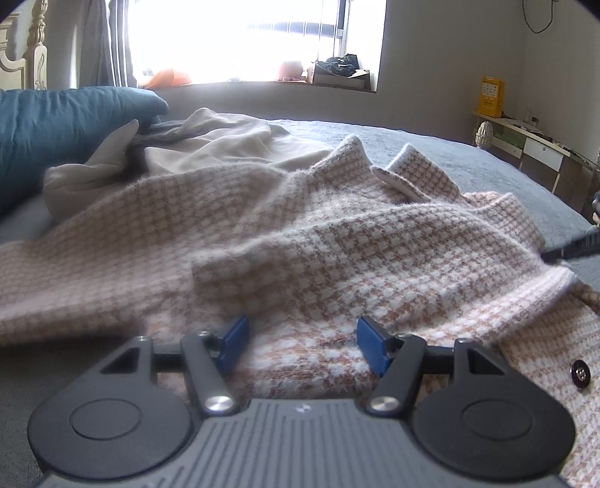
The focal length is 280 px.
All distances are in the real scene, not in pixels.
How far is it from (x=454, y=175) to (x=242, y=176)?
18.63 inches

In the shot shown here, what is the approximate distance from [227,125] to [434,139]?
0.796 metres

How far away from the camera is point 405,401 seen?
6.7 centimetres

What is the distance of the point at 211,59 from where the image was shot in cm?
171.6

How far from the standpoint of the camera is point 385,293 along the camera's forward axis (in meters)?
0.197

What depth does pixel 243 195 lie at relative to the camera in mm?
280

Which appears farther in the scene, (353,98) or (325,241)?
(353,98)

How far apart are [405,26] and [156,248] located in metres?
1.987

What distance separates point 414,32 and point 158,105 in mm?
1642

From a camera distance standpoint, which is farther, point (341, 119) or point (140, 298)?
point (341, 119)

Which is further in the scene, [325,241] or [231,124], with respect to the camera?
[231,124]

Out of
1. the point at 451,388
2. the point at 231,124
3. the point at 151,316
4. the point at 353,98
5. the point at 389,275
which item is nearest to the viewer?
the point at 451,388

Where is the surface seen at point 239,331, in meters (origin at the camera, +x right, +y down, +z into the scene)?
(-0.031, 0.038, 0.133)

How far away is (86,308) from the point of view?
155mm

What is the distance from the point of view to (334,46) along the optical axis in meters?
1.911

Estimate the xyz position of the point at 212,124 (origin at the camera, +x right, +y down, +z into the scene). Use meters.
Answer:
(-0.201, -0.294, 0.559)

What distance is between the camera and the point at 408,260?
224 millimetres

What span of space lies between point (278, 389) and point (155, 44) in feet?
7.533

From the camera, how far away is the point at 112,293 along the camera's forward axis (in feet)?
0.568

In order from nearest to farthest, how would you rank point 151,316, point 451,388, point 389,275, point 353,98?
1. point 451,388
2. point 151,316
3. point 389,275
4. point 353,98

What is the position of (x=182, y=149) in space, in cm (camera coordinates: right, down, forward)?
(-19.2, -17.0, 40.2)

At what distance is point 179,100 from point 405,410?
5.985ft

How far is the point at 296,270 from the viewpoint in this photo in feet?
0.664
